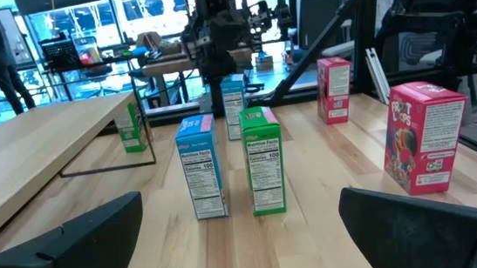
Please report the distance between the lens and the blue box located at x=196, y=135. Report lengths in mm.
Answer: 338
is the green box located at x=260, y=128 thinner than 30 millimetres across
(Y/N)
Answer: N
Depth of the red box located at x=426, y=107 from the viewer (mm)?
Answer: 310
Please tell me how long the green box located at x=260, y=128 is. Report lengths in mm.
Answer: 141
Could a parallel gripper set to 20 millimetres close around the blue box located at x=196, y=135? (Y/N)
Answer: N
